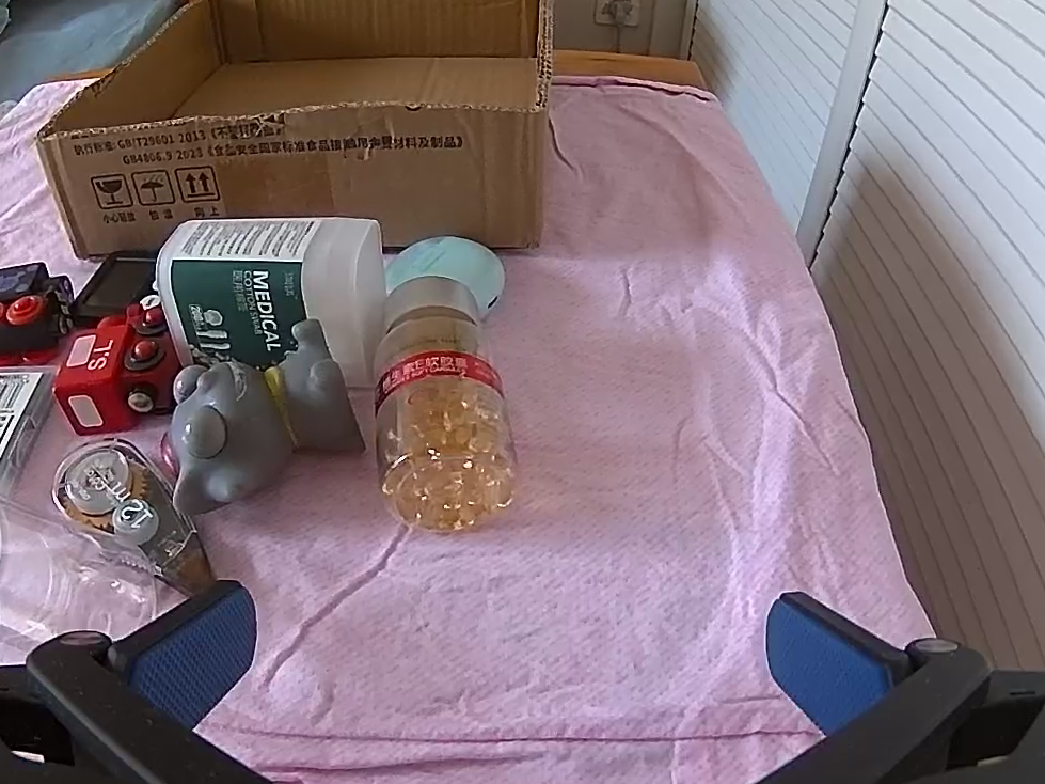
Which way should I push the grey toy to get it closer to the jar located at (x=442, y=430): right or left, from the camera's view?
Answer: right
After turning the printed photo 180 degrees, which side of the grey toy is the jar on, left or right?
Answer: left
